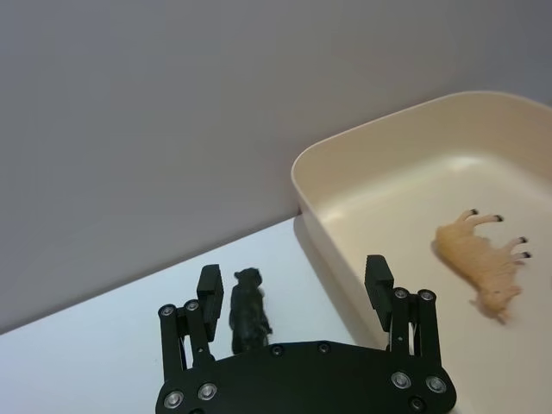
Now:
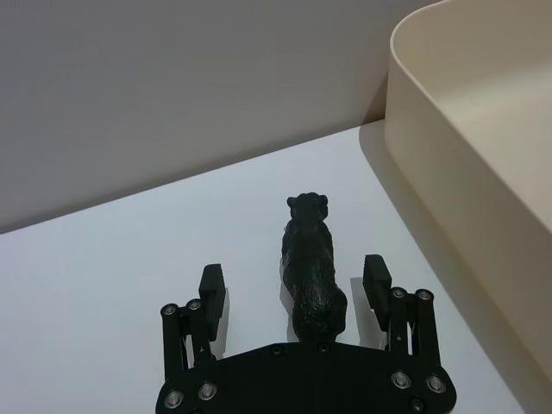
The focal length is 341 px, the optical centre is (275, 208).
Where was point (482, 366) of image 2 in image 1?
hidden
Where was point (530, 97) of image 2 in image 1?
[396, 182]
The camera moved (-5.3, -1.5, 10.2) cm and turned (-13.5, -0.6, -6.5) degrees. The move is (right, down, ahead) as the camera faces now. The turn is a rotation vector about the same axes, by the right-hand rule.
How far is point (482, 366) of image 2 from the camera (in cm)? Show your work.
In image 1: hidden, so can't triangulate
Depth by eye ≈ 18.5 cm
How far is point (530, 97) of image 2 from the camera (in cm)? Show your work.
In image 1: (396, 182)
Lens distortion: small
Corrected for the turn = (396, 182) rotated by (13.5, 0.6, 6.5) degrees = (412, 113)
Parallax in x = 412 − 530 = -118 px
Pixels from centre = 412 − 275 = 137 px
Depth = (focal length × move right − pixels from centre × move ahead) ÷ parallax = (341 × (-5.3) − 137 × 10.2) ÷ (-118) = (-1807.3 − 1397.4) ÷ (-118) = -3204.7 ÷ (-118) = 27.2 cm
